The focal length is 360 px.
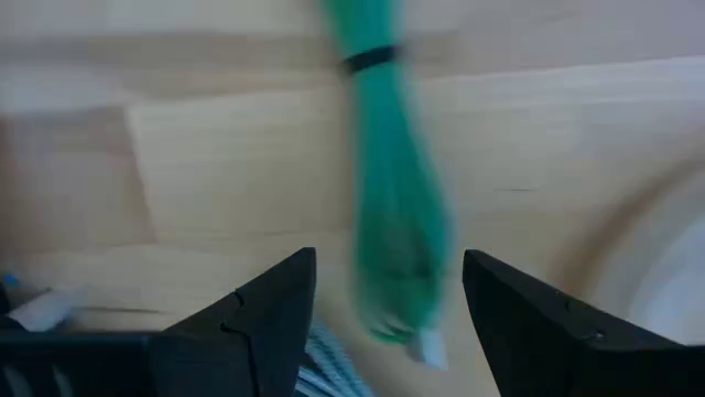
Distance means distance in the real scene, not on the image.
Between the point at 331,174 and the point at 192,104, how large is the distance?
0.047 meters

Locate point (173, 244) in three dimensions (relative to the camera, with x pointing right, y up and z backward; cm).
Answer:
(-6.2, -1.4, -12.0)

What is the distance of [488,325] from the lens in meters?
0.089

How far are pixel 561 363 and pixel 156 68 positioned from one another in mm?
125

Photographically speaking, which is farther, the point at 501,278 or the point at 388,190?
the point at 388,190

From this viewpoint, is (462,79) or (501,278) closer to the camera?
(501,278)

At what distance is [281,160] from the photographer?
113mm

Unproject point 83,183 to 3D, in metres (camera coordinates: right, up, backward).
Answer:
(-0.088, 0.006, -0.114)

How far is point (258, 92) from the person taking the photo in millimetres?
107

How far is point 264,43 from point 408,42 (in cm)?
4.2

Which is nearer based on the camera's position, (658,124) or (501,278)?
(501,278)

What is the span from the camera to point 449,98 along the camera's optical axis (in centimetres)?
10.9

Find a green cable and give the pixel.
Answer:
(392, 189)

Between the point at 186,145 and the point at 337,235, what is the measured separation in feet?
0.183

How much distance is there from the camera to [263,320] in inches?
2.51

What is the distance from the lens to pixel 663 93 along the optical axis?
109mm

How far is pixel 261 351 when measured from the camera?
64 millimetres

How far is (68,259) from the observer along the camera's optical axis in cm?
12.1
